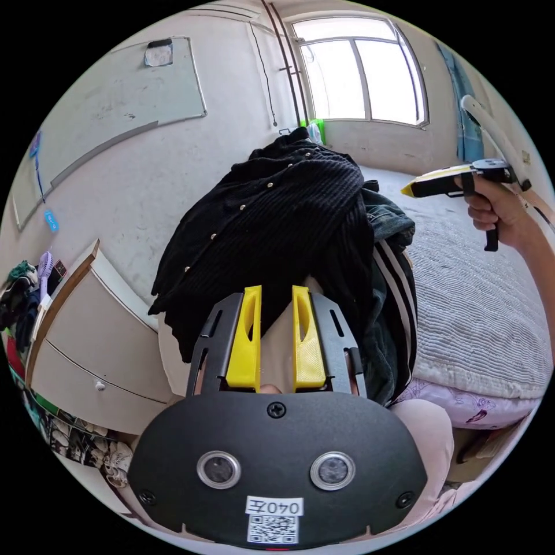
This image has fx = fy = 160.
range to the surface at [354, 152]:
147.8 cm.
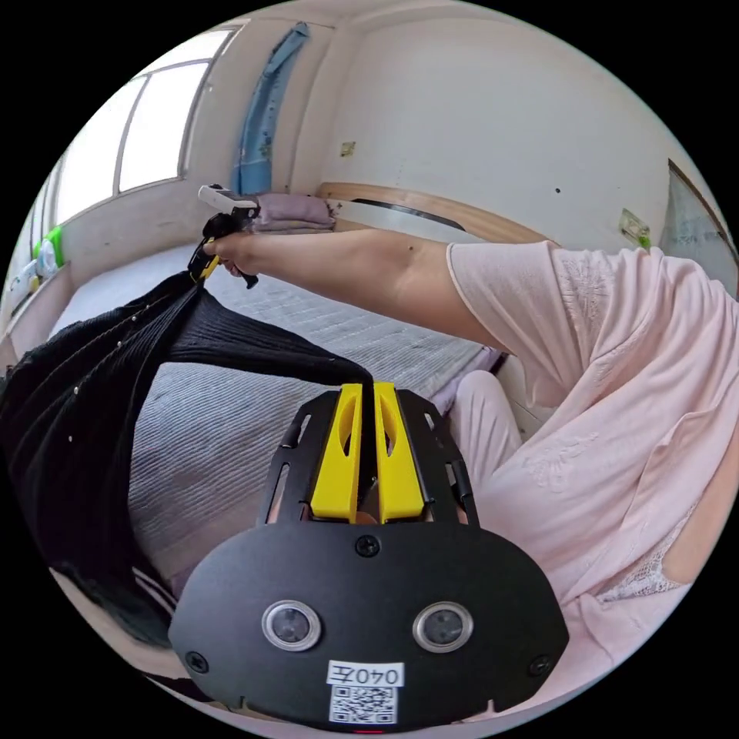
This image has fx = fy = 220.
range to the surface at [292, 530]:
4.7 cm.
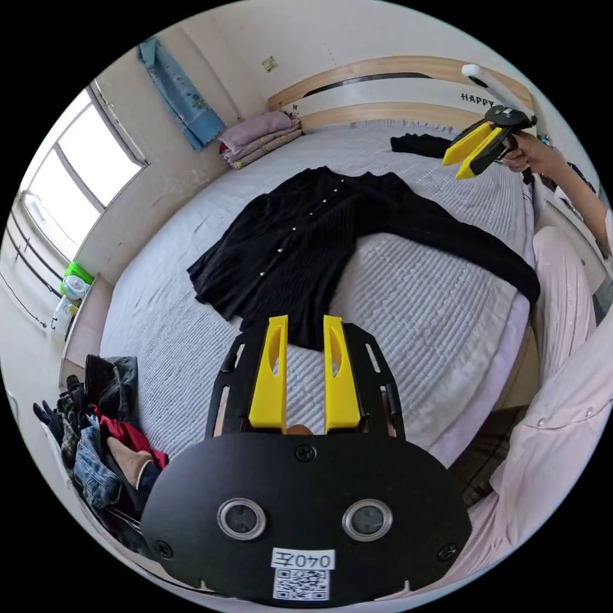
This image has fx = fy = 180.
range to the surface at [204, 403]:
24.7 cm.
